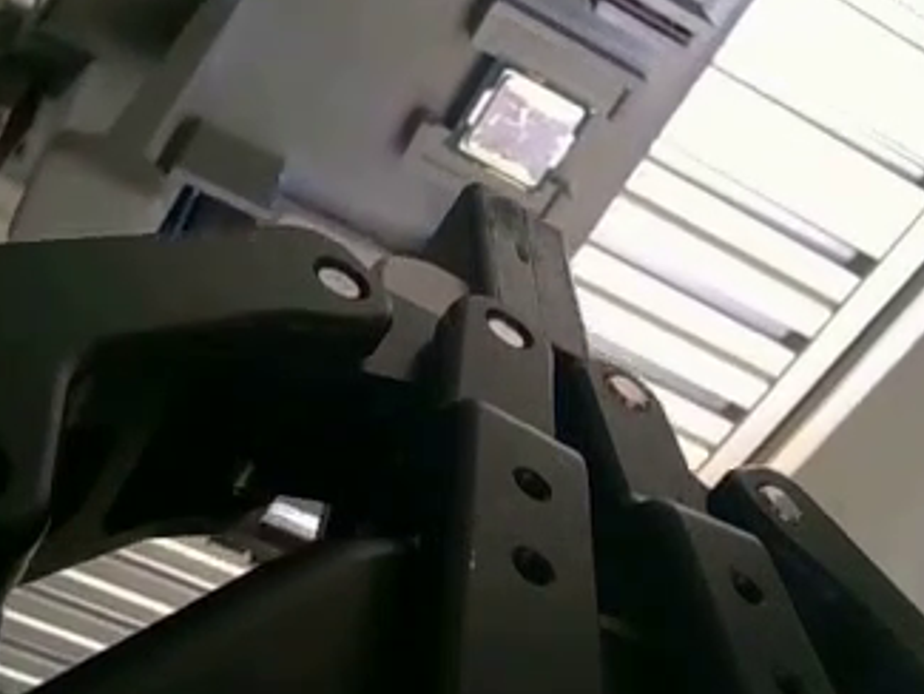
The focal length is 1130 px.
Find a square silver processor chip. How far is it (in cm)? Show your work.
Pixel: (521, 129)
Opposite edges: (476, 103), (568, 155)
Size in pixels = sqrt((568 - 476)**2 + (155 - 103)**2) = 106 px
Physical size ~ 3.5 cm
Distance from the camera = focal length * physical size / size in pixels = 1130 * 3.5 / 106 = 37.3 cm
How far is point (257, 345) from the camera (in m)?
0.100
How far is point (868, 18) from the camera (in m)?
0.366
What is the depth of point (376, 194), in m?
0.392
